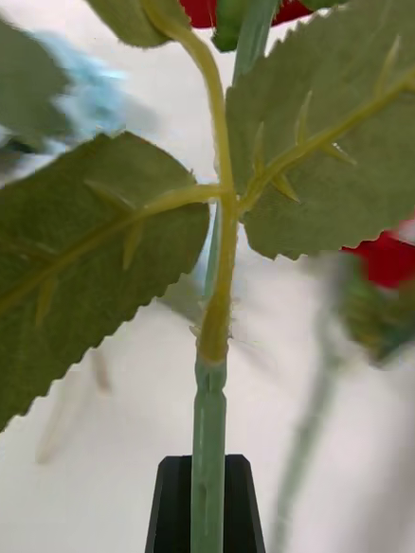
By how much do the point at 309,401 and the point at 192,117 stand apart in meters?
0.245

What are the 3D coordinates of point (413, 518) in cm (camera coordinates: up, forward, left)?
(-15.1, 23.2, -12.8)

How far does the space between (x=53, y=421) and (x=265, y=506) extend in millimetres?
200

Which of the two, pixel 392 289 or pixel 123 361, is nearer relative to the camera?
pixel 392 289

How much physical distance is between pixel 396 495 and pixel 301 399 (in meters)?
0.080

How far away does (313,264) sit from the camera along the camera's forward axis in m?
0.270

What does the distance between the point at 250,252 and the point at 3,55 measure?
0.736ft

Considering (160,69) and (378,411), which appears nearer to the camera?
(378,411)

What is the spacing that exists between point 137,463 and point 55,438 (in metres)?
0.088

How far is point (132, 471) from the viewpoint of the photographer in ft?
0.993

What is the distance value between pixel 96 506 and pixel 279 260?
25.9cm

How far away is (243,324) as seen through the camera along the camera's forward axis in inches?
11.16

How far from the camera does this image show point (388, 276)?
245mm

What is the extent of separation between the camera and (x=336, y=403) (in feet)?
0.835

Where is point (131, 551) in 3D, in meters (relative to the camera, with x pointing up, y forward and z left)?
(-0.225, 0.296, 0.062)

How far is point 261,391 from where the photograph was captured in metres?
0.273

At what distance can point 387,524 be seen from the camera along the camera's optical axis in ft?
0.775

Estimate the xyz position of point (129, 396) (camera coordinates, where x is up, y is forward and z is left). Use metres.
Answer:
(-0.101, 0.311, 0.066)

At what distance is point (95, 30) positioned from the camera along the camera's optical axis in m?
0.367

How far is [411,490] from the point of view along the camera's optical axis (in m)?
0.234

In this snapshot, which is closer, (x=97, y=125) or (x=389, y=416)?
(x=389, y=416)
